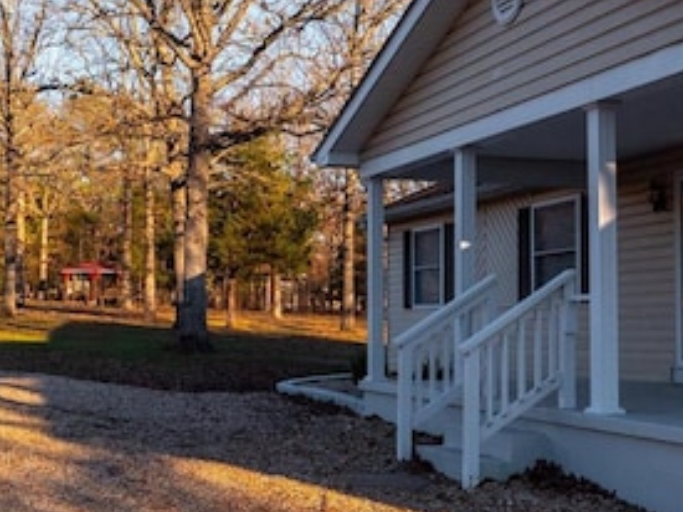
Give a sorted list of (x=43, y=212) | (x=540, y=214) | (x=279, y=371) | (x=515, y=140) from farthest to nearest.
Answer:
1. (x=43, y=212)
2. (x=279, y=371)
3. (x=540, y=214)
4. (x=515, y=140)

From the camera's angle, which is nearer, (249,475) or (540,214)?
(249,475)

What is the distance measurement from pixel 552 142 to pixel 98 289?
143 ft

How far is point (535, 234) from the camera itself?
38.3 ft

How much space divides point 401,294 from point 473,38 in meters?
6.84

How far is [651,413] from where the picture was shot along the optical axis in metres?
6.73

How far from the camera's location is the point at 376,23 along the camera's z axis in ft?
57.2

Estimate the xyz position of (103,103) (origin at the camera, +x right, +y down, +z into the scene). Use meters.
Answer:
(-4.54, -2.90, 19.91)

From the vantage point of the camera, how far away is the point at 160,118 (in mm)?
17557

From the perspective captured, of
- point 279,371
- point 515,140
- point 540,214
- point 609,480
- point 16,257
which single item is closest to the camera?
point 609,480

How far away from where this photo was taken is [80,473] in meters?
7.53

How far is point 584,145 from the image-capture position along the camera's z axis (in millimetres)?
9113

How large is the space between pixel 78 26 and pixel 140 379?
274 inches

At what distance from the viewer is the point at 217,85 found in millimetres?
17015

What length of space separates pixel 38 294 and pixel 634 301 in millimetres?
44789

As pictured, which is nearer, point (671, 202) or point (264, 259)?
point (671, 202)

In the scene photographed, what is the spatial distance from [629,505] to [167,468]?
3393 mm

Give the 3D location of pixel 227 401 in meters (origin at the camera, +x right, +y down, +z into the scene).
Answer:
(-1.37, 1.74, 12.45)

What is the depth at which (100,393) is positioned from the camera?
12.7 m

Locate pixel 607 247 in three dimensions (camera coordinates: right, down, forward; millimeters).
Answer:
(1713, -53, 6829)

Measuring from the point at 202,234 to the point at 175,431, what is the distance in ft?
24.7

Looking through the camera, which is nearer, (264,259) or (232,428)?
(232,428)

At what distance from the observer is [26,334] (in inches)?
899
